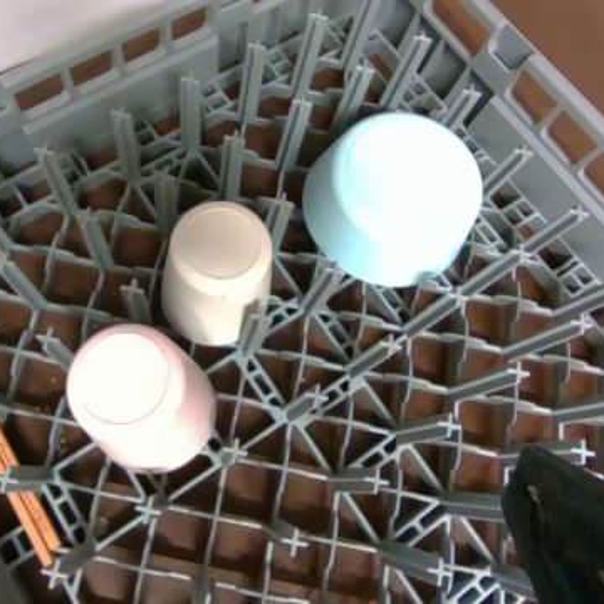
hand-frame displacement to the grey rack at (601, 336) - Right: 26.7 cm / down: 11.6 cm / forward: 27.6 cm
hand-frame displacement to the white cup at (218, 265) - Left: 0.8 cm / down: 3.6 cm / forward: 20.7 cm
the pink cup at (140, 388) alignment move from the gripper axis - Left: 4.3 cm / down: 7.1 cm
